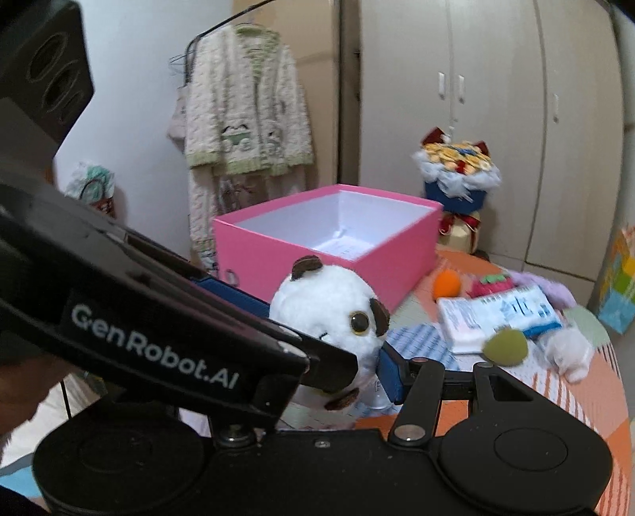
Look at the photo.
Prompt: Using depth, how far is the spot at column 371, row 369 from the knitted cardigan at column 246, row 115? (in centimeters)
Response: Roughly 109.1 cm

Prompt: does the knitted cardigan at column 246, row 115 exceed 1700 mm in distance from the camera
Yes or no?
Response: No

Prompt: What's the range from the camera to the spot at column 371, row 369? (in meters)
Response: Roughly 0.130 m

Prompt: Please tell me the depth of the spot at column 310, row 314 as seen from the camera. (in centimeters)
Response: Roughly 12.4 cm

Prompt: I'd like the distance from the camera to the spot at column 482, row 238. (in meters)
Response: Roughly 0.966 m

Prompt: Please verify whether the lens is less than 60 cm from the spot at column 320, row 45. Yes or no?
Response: No

